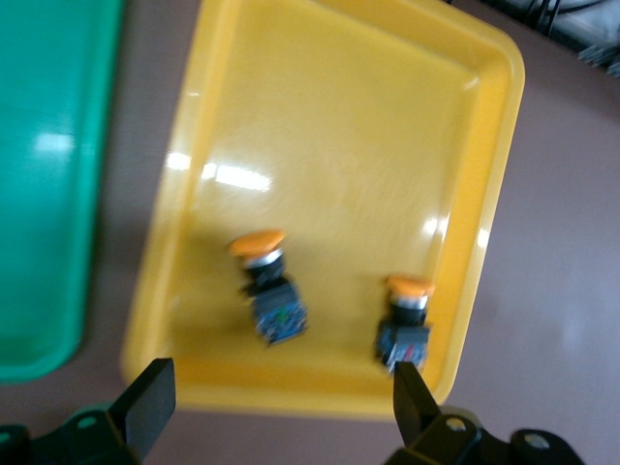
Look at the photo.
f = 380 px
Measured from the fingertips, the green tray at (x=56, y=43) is twenty-five centimetres away.
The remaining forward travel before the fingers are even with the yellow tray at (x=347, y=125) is sixteen centimetres.
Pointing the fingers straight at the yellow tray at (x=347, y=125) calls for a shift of four centimetres to the right and thirteen centimetres up.
